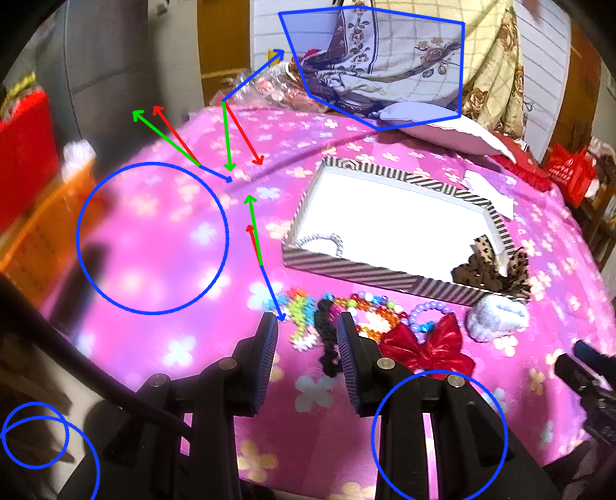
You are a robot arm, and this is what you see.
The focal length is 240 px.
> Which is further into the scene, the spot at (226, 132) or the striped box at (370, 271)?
The spot at (226, 132)
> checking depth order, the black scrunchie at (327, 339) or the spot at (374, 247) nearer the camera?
The black scrunchie at (327, 339)
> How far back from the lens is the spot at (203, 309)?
9.2 inches
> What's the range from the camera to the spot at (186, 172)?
16.7 inches
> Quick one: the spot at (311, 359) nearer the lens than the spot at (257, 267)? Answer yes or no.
Yes
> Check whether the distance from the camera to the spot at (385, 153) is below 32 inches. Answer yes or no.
Yes
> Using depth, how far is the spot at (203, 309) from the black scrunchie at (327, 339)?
5.3 inches
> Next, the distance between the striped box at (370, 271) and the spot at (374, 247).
2.7 inches
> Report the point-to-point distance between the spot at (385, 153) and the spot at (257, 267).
16.5 inches
